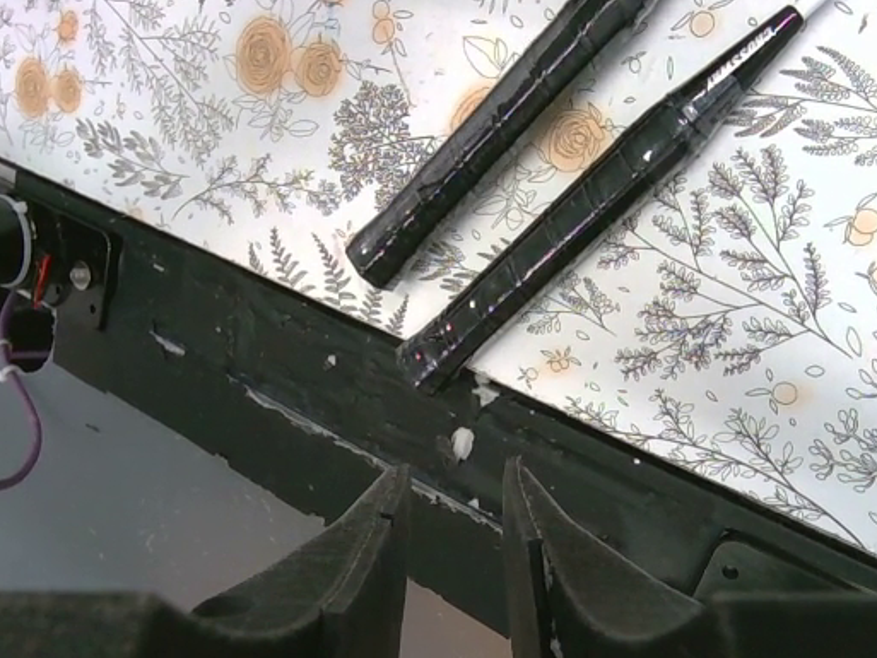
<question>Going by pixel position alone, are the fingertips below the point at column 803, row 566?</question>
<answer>no</answer>
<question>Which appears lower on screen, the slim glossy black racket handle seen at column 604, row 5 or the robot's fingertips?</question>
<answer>the robot's fingertips</answer>
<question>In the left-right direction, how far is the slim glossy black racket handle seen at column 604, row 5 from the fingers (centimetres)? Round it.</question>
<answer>right by 5</answer>
